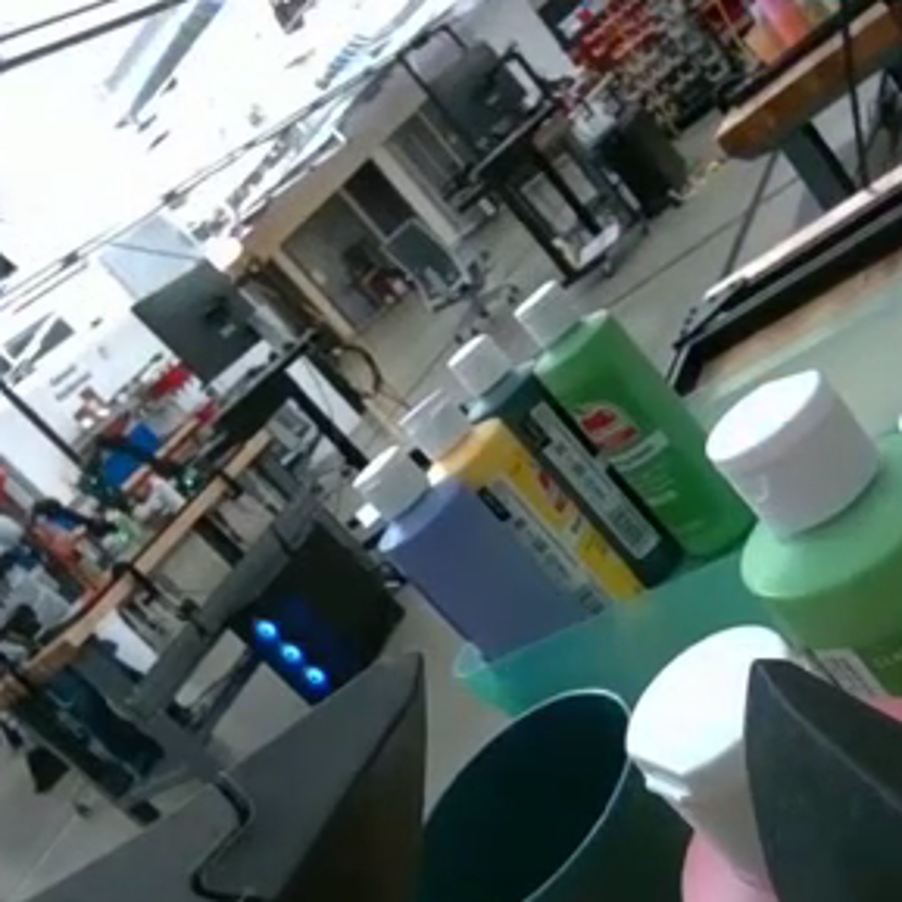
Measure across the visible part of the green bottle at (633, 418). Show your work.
Real size ≈ 4.8 cm
Edges: (596, 450), (669, 390)
Size in pixels = √((669 - 596)² + (450 - 390)²) = 94 px
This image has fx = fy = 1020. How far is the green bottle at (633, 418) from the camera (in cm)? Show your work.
Depth = focal length × real size / size in pixels = 1020 × 4.8 / 94 = 52.1 cm
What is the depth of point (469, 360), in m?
0.53
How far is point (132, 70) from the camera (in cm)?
441.0
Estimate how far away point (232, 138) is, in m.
4.62
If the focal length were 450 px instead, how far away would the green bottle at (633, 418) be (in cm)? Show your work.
Depth = focal length × real size / size in pixels = 450 × 4.8 / 94 = 23.0 cm
